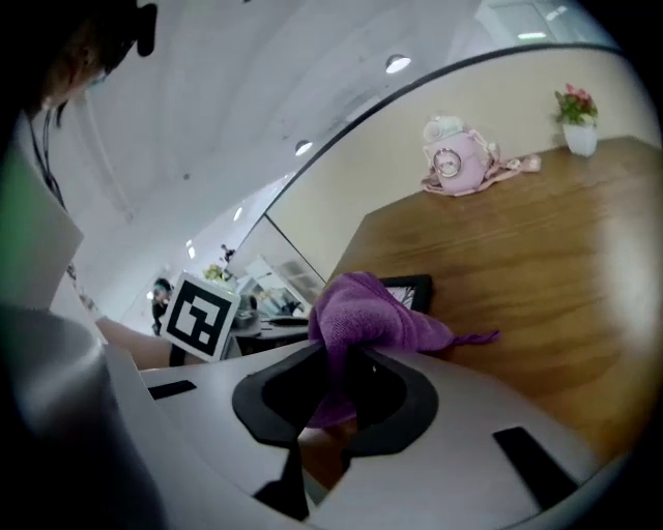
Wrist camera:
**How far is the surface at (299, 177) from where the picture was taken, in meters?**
I'd estimate 0.542 m.

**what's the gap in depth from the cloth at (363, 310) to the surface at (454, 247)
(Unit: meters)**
That's about 0.097 m.

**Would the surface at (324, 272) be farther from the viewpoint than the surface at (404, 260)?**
Yes.

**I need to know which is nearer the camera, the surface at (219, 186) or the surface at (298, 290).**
Closer: the surface at (298, 290)

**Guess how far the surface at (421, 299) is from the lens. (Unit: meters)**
The camera is 0.161 m from the surface at (421, 299).

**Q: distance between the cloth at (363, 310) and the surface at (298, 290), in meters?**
Straight line: 1.273 m.

